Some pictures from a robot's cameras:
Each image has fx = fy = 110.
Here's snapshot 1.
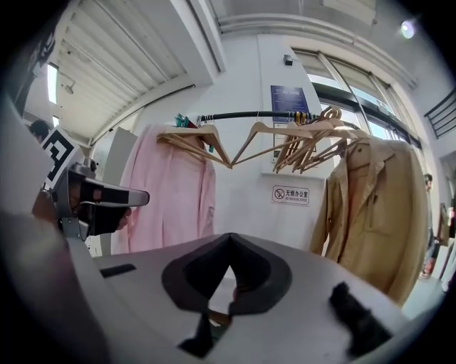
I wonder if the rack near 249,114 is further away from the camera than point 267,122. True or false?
False
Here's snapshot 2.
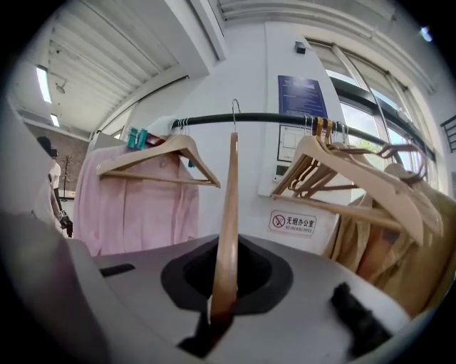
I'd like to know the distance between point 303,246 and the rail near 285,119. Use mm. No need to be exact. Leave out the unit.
588
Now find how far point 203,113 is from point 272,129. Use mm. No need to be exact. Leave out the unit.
517
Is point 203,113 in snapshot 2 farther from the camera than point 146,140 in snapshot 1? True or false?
True
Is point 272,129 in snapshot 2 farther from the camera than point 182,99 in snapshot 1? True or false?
False
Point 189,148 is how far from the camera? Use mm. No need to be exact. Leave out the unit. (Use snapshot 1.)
393
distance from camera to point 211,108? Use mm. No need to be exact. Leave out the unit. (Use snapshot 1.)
910
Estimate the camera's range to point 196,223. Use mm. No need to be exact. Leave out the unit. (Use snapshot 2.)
474
